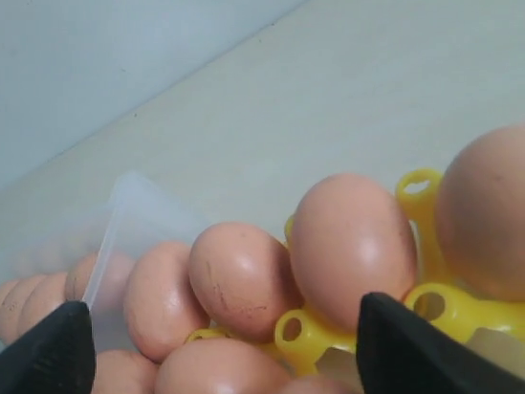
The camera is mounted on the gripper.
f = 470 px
**Question:** Under 11cm from my fingertips to the tray eggs at <244, 275>? (yes/no)
**Answer:** Yes

